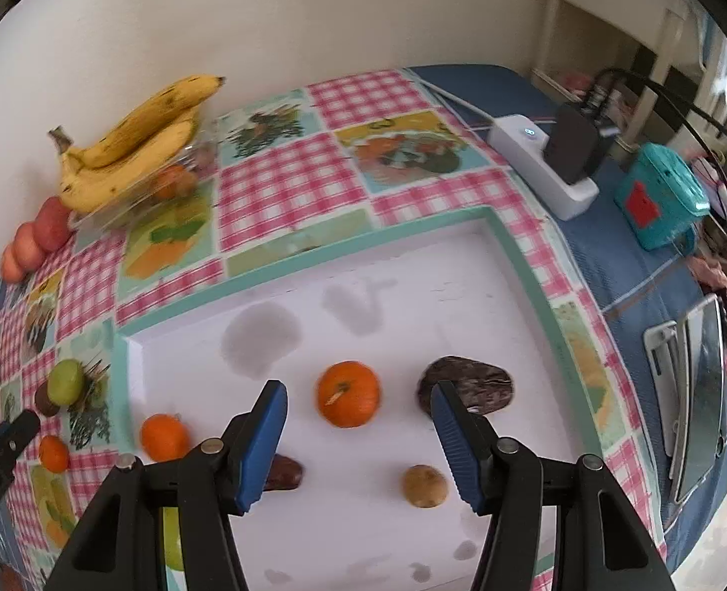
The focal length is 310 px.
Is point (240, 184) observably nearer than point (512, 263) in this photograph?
No

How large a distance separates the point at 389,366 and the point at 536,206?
0.165m

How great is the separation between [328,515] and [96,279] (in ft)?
0.958

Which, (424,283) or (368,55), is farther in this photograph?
(368,55)

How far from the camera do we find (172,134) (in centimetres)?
20.7

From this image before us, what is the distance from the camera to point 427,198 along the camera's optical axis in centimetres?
21.0

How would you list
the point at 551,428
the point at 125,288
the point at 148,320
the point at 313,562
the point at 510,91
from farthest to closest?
the point at 510,91 > the point at 125,288 > the point at 148,320 > the point at 551,428 > the point at 313,562

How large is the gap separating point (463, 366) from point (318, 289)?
100 millimetres

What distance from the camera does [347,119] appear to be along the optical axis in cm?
27.5

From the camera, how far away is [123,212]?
0.212 metres

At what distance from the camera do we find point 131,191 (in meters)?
0.203

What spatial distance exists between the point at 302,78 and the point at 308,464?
1.304 ft

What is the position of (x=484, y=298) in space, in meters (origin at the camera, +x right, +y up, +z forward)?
(0.075, -0.002, 0.180)

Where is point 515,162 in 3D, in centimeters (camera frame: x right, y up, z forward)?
(13.3, 11.7, 22.6)

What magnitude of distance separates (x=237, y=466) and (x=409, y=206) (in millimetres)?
191

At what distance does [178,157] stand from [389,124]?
19.5 centimetres

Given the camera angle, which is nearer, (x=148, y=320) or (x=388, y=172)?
(x=148, y=320)

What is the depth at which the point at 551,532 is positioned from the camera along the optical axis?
0.117 m

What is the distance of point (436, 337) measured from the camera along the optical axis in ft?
0.569

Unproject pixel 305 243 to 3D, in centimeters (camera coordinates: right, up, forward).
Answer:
(-3.9, 3.5, 20.4)

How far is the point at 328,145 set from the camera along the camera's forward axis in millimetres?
257

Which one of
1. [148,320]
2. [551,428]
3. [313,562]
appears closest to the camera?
[313,562]

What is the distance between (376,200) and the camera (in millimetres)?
213
